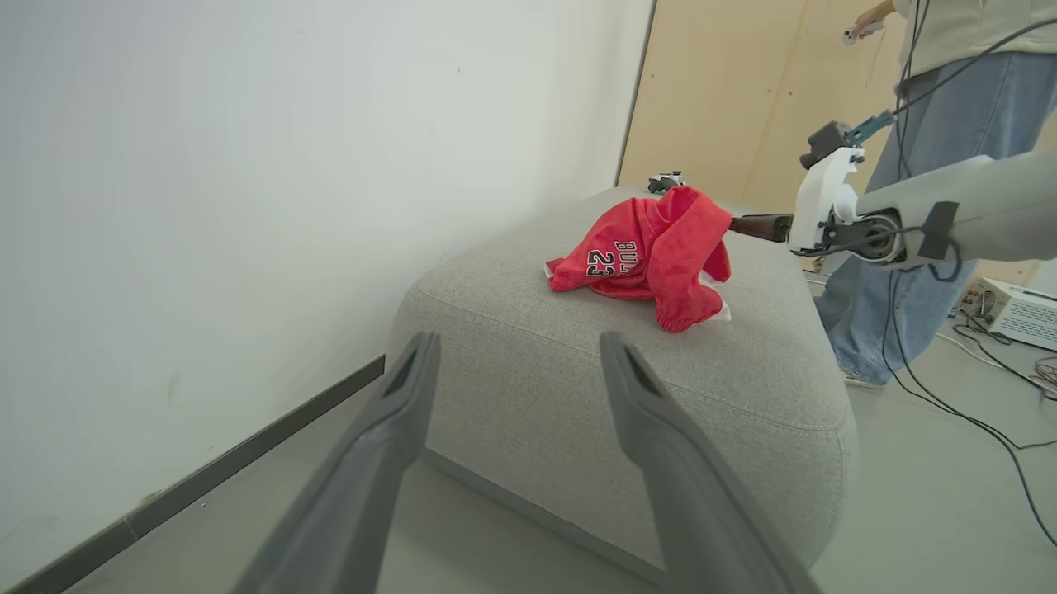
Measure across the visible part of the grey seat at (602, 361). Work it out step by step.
Actual span: about 52.8 cm
Endpoints: (410, 290), (856, 457)
Span in pixels = sqrt((856 - 410)^2 + (457 - 290)^2) = 476 px
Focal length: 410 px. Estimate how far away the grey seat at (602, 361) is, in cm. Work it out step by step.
Distance from the camera = focal length * actual span / span in pixels = 410 * 52.8 / 476 = 45.5 cm
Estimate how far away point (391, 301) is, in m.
0.85
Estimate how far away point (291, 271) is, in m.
0.62
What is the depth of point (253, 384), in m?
0.62
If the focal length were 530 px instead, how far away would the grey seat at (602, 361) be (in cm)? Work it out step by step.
Distance from the camera = focal length * actual span / span in pixels = 530 * 52.8 / 476 = 58.8 cm
